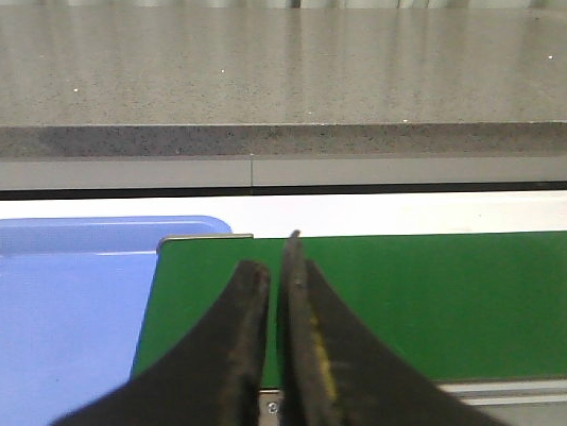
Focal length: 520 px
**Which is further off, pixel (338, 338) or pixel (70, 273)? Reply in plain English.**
Looks like pixel (70, 273).

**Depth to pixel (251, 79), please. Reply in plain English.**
It's 0.719 metres away.

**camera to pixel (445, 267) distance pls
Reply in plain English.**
0.412 metres, roughly.

